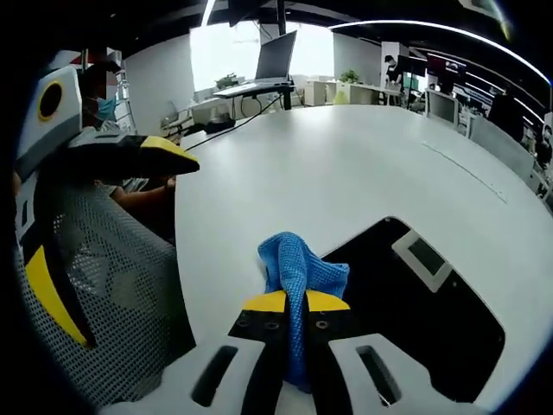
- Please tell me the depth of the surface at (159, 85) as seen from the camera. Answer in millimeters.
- 2331 mm
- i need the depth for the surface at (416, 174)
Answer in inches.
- 10.0 in
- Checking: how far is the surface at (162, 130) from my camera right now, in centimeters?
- 266.2 cm
